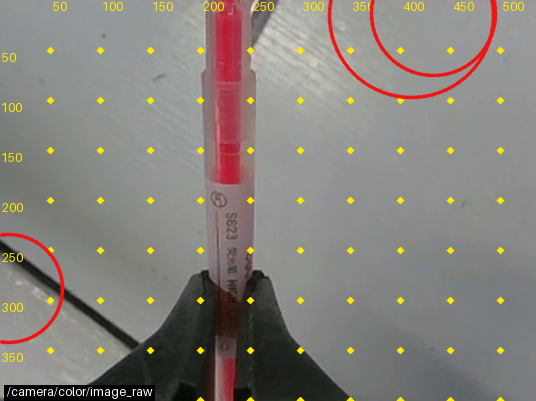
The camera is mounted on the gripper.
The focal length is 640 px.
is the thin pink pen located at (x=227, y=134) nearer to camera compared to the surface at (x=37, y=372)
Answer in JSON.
{"estimate": true}
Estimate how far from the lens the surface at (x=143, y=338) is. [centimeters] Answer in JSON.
{"estimate_cm": 29.6}
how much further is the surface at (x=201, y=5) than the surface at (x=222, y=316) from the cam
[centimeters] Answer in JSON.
{"estimate_cm": 16.9}
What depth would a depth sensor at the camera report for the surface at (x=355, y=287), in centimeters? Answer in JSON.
{"estimate_cm": 27.9}
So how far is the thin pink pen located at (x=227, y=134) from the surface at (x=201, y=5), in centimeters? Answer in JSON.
{"estimate_cm": 18.2}
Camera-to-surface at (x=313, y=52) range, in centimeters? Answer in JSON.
{"estimate_cm": 27.7}
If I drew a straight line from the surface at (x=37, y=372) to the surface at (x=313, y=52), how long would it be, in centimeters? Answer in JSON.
{"estimate_cm": 19.8}
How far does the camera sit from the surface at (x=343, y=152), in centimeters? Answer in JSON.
{"estimate_cm": 27.7}
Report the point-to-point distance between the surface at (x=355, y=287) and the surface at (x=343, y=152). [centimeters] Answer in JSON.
{"estimate_cm": 5.9}
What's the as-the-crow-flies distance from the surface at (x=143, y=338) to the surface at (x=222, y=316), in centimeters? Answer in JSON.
{"estimate_cm": 19.3}
